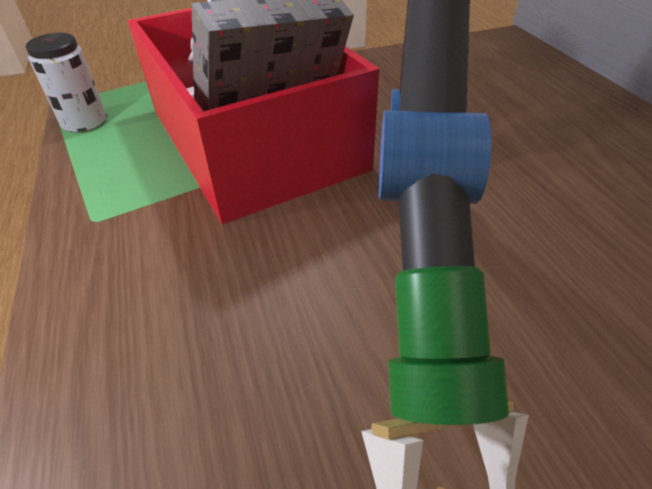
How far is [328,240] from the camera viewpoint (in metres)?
0.650

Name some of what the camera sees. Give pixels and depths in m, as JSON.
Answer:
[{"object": "box", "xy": [264, 46], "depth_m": 0.597}, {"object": "jar", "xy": [67, 81], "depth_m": 0.794}]

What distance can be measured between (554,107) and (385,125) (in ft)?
2.533

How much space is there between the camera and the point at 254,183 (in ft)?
2.165

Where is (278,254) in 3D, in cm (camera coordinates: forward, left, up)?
(63.2, 6.4, -1.4)

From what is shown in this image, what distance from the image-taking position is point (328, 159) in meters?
0.700

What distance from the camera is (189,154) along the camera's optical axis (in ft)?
2.337

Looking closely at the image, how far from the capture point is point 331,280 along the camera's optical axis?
59.7 cm

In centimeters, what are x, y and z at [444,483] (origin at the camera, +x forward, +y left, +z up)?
(42.3, -10.7, -21.6)

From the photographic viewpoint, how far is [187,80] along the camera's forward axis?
89.6cm

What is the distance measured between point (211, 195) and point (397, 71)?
0.566 m

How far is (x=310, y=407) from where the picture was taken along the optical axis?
0.477 m

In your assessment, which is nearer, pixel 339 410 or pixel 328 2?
pixel 339 410

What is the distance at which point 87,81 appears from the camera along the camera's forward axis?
0.822 meters

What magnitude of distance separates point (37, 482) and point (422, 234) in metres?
0.425

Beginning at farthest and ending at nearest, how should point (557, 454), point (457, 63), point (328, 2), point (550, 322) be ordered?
1. point (328, 2)
2. point (550, 322)
3. point (557, 454)
4. point (457, 63)

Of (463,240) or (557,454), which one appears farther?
(557,454)

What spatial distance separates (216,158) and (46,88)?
41.9 cm
